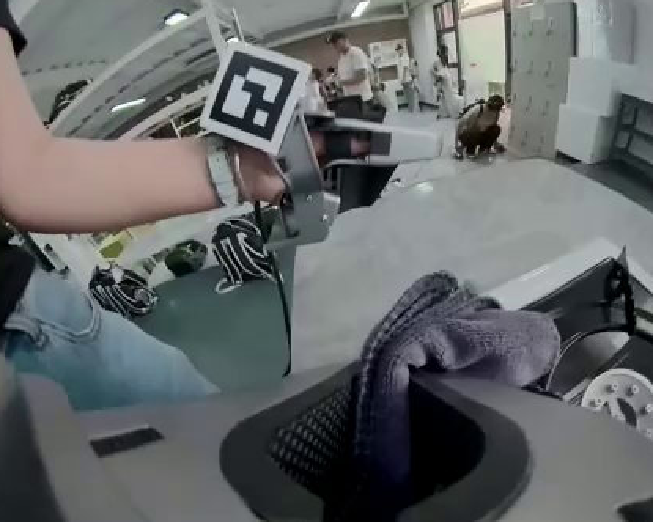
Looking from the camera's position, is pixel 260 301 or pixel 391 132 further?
pixel 260 301

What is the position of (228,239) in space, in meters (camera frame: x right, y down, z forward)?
(-0.575, -0.120, 1.406)

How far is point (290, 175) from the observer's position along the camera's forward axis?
18.1cm

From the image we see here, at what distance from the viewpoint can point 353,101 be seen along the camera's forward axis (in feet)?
4.302

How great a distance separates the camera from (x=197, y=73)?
4.590 m

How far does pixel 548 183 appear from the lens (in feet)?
1.116

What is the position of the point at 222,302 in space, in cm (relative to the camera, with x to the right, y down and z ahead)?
(-70.9, 28.1, 162.0)

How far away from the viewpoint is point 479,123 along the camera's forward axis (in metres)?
2.240

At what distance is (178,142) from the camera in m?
0.193

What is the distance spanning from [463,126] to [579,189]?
9.377ft

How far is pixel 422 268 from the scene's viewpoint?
0.313 metres

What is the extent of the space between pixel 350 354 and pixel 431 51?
6254 millimetres

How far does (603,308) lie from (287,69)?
313mm

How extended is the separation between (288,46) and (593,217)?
6.914 m

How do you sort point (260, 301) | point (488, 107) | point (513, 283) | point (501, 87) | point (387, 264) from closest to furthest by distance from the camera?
1. point (513, 283)
2. point (387, 264)
3. point (260, 301)
4. point (488, 107)
5. point (501, 87)

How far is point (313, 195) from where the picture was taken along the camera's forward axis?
0.662ft

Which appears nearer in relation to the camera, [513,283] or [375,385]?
[375,385]

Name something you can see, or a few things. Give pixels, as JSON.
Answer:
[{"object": "burner", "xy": [633, 393]}, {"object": "cloth", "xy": [453, 334]}]
